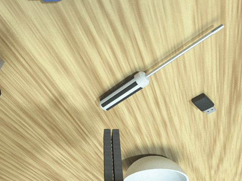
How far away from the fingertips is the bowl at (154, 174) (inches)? 12.5 in
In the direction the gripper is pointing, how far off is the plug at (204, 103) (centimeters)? 9.8 cm
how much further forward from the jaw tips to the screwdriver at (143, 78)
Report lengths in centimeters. 9.1 cm
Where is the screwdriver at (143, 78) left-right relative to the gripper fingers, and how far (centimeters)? Right by 4.0 cm
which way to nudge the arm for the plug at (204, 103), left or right Right
